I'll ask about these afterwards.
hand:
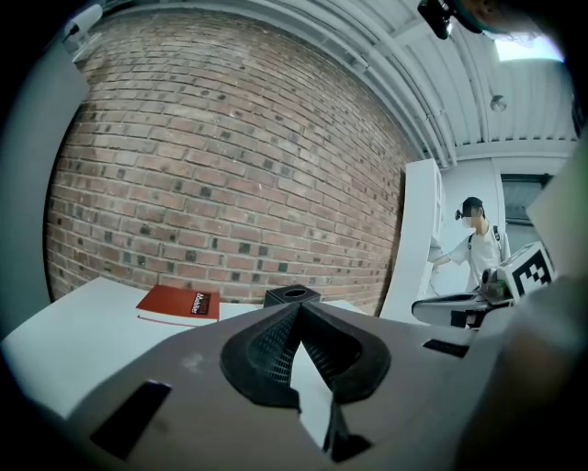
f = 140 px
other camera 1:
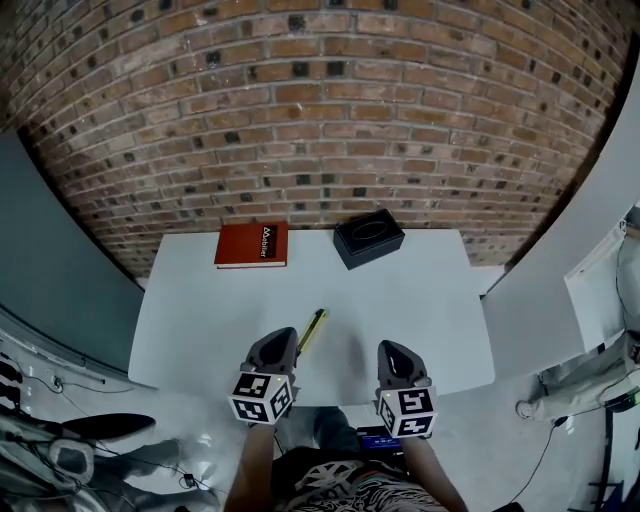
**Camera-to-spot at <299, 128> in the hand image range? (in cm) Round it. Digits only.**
55

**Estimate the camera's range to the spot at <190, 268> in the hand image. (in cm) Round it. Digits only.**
42

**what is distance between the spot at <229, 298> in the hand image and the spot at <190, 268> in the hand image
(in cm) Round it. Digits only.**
19

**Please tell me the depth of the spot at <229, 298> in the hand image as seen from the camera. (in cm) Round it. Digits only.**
49

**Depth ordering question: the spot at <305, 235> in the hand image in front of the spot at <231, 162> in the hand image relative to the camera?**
Nope.

